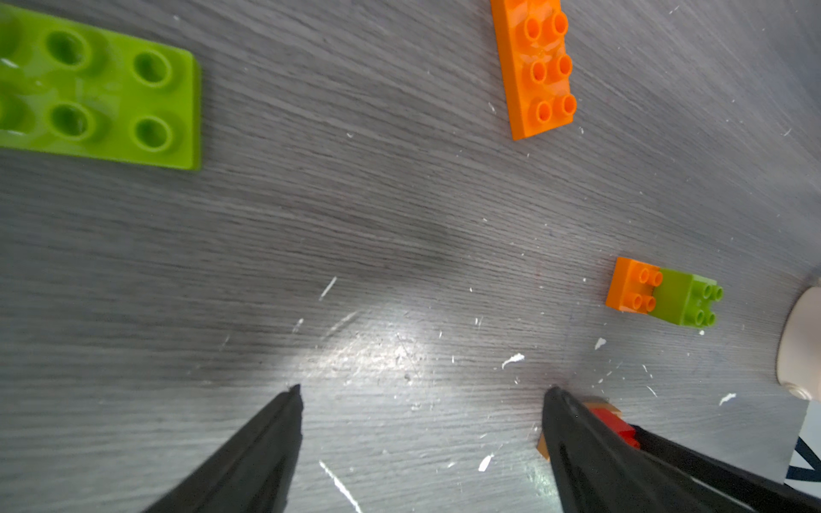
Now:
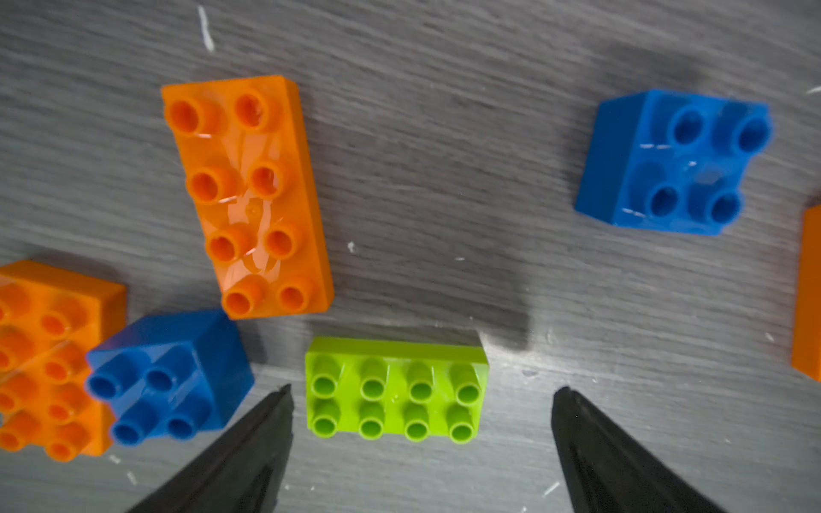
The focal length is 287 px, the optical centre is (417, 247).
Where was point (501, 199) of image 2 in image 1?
out of view
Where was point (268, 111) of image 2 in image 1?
out of view
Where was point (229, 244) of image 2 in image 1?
out of view
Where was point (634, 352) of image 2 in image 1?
[382, 105]
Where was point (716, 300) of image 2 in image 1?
[442, 59]
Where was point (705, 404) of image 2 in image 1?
[457, 177]
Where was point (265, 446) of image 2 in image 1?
on the gripper
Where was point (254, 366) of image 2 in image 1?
out of view
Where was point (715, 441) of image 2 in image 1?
[474, 221]
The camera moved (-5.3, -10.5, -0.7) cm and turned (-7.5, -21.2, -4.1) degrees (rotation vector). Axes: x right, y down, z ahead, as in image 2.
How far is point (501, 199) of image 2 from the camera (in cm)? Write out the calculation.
In image 1: out of view, so can't triangulate
Depth by eye ≈ 9.2 cm
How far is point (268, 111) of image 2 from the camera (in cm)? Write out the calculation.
In image 1: out of view, so can't triangulate
Depth by eye ≈ 7.0 cm
